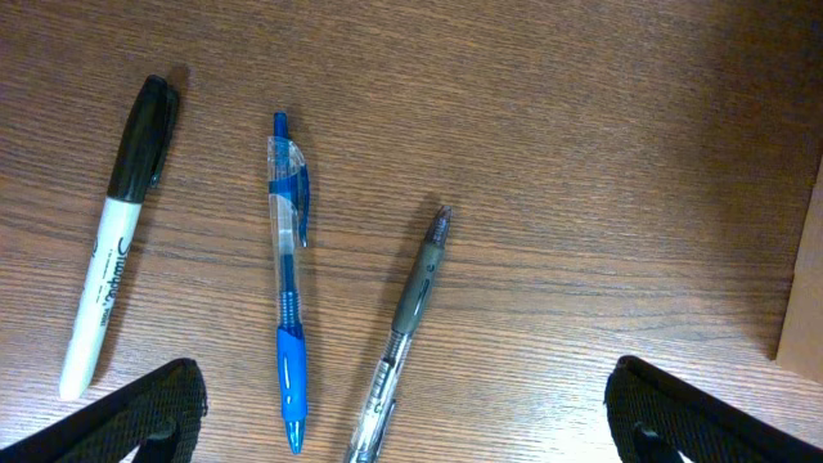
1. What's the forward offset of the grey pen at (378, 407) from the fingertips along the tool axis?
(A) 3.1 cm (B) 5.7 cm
(B) 5.7 cm
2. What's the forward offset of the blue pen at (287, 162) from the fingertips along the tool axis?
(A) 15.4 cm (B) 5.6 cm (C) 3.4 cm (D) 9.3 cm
(D) 9.3 cm
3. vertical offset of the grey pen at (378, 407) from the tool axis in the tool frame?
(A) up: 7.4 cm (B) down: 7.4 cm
(B) down: 7.4 cm
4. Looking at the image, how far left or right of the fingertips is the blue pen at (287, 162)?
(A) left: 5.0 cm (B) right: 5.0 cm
(A) left: 5.0 cm
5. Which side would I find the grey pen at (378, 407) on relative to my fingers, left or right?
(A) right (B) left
(B) left
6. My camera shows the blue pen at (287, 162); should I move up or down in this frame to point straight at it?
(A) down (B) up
(B) up
